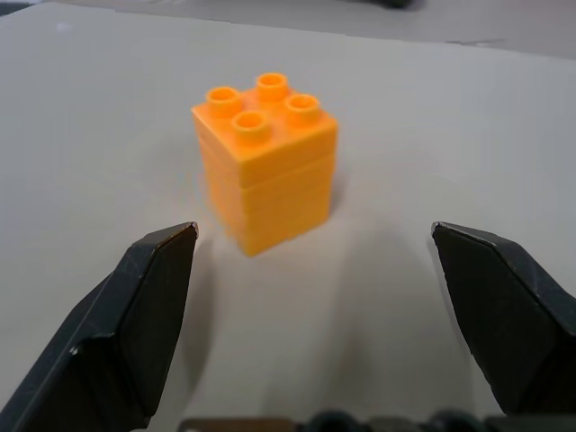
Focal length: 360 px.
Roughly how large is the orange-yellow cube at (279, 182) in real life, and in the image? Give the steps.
Real size: about 4.9 cm
Endpoints: (253, 88), (294, 236)
Apparent size = sqrt((294 - 253)^2 + (236 - 88)^2) = 154 px
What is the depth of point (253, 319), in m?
0.100
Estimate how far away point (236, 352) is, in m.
0.093
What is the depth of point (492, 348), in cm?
7.2
